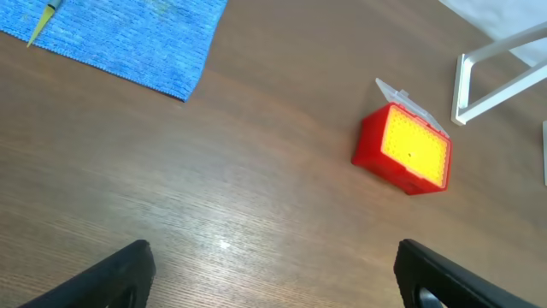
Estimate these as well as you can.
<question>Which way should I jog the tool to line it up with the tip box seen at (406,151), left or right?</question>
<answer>Right.</answer>
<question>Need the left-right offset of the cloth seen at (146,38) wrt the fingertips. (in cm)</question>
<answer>16.4 cm left.</answer>
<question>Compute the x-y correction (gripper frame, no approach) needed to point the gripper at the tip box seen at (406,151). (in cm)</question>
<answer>17.0 cm right; 9.0 cm down.</answer>
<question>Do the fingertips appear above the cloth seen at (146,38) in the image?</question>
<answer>No.</answer>
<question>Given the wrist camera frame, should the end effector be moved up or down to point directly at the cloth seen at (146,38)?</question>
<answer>Up.</answer>
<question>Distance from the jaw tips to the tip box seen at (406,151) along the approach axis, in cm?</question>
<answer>About 27.9 cm.</answer>
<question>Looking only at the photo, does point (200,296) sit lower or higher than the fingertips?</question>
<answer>Lower.</answer>
